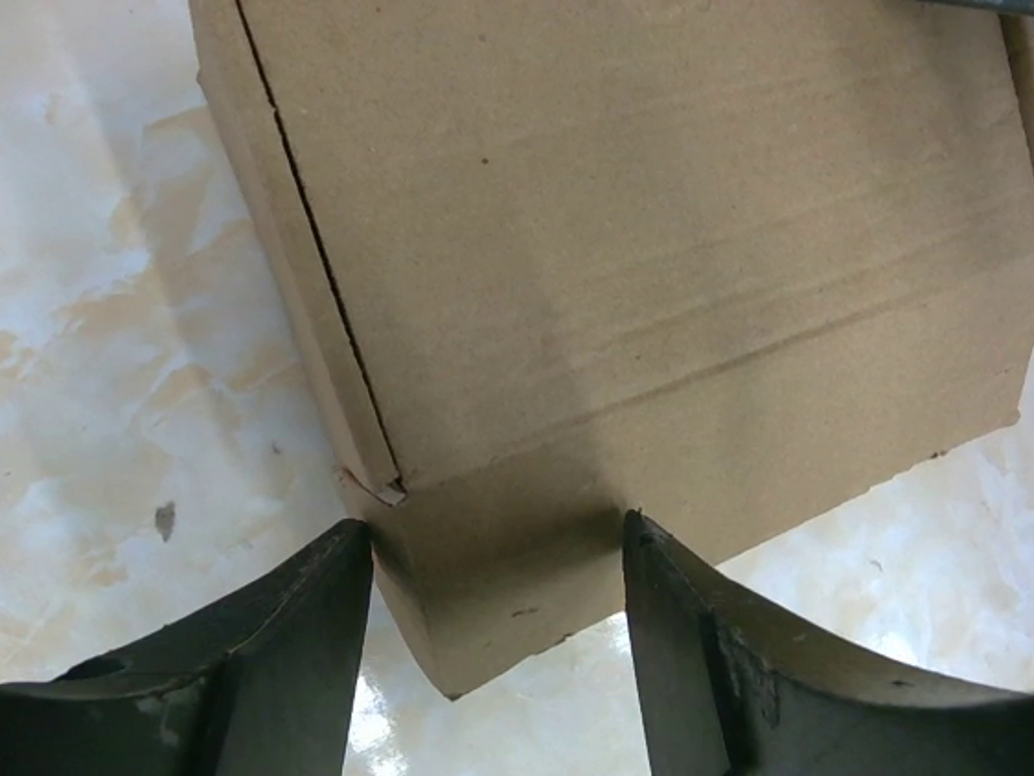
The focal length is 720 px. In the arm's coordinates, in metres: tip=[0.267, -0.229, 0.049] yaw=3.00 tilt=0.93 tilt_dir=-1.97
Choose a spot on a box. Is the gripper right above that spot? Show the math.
Box: at (703, 265)
Spot straight below the gripper: (494, 534)
Gap right in the picture ≈ 0.039 m
Gap up in the picture ≈ 0.055 m
Picture right, in the arm's axes = (cos(yaw), sin(yaw)) = (cos(3.00), sin(3.00)) = (-0.990, 0.141)
Picture up, in the arm's axes = (-sin(yaw), cos(yaw)) = (-0.141, -0.990)
Move = gap right · picture right + gap up · picture up = 0.039 · (-0.990, 0.141) + 0.055 · (-0.141, -0.990) = (-0.046, -0.049) m
Goal = tip + move = (0.267, -0.229) + (-0.046, -0.049) = (0.221, -0.278) m
Distance to move = √((-0.046)² + (-0.049)²) = 0.067 m
Lined up (within 0.02 m)? 0.067 ≥ 0.02, so no
